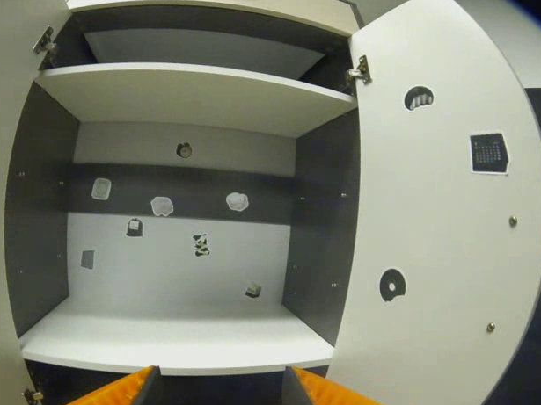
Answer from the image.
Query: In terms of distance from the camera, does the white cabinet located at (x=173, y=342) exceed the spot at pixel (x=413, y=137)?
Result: Yes.
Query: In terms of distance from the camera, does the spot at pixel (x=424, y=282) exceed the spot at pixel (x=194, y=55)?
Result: No.
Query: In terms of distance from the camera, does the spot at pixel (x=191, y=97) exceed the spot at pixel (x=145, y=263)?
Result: No.
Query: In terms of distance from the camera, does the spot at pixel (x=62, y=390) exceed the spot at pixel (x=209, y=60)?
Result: No.
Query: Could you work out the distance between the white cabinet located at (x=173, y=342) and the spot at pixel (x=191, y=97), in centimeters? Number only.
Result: 43.0
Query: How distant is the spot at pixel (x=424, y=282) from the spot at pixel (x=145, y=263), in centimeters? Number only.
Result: 49.1
